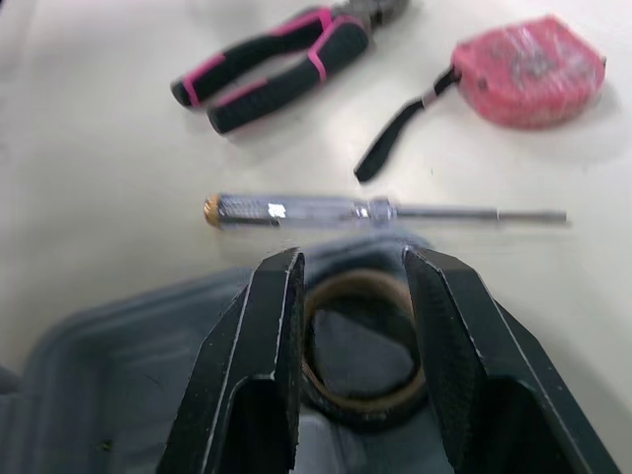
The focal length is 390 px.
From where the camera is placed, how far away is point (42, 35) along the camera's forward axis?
27.6 centimetres

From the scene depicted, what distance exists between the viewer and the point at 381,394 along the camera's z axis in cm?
9.8

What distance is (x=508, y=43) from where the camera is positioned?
0.558ft

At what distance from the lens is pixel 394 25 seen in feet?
0.71

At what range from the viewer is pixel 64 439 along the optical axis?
98mm

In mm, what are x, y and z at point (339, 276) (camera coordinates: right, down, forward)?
(7, 12, 116)

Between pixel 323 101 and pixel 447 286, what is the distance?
13.8cm

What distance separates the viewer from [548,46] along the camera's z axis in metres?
0.17

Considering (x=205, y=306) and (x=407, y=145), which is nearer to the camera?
(x=205, y=306)

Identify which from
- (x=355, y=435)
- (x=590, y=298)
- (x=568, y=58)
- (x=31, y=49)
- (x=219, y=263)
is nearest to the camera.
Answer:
(x=355, y=435)

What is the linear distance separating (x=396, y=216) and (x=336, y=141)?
1.95 inches

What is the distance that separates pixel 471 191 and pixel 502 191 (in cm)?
1.1

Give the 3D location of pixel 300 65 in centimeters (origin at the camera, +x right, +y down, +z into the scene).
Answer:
(-0.7, -7.8, 17.7)

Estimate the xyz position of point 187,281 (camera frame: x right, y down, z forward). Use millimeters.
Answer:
(-45, 16, 136)

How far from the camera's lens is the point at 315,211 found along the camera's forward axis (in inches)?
5.75

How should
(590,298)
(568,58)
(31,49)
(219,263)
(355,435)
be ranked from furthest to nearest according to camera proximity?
(31,49)
(568,58)
(219,263)
(590,298)
(355,435)

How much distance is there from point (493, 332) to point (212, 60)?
0.18 meters

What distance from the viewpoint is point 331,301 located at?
11.5cm

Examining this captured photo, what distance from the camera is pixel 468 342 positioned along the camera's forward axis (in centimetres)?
6.2

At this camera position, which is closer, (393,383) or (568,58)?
(393,383)

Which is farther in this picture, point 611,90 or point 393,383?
point 611,90

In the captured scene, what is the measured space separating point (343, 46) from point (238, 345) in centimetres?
16.4

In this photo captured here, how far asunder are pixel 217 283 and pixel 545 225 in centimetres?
11.1
